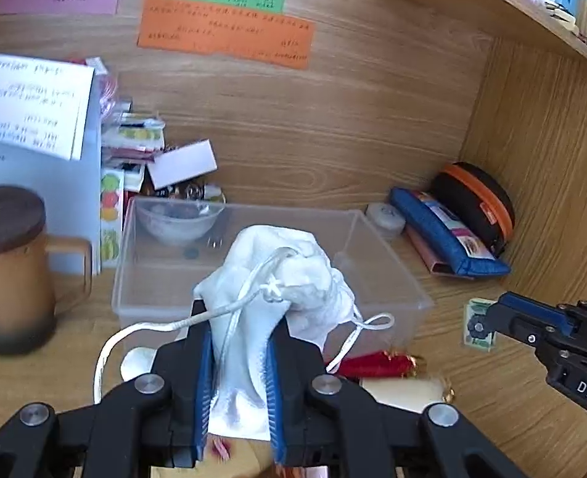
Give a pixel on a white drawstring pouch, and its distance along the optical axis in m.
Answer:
[278, 285], 0.114 m

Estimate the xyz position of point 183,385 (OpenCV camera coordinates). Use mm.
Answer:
(-23, 33, 77)

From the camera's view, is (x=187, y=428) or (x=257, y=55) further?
(x=257, y=55)

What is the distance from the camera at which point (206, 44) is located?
1.278ft

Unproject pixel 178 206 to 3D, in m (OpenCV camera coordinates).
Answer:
(-0.116, -0.033, 0.372)

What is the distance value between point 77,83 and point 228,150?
0.266 m

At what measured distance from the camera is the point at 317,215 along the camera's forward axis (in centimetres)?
42.4

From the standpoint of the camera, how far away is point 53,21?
304 millimetres

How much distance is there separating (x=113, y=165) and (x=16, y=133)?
0.112 metres

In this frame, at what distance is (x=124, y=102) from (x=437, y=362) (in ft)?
1.401

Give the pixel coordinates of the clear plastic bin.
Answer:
(389, 285)

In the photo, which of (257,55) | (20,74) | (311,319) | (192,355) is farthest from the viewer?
(257,55)

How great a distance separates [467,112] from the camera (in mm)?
577

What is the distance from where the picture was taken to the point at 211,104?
0.433 meters

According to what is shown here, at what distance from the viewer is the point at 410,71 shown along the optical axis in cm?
50.1

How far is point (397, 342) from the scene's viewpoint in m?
0.338

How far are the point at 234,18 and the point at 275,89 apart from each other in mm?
105

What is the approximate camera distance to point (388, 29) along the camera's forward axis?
1.491ft

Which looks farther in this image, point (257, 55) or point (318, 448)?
point (257, 55)
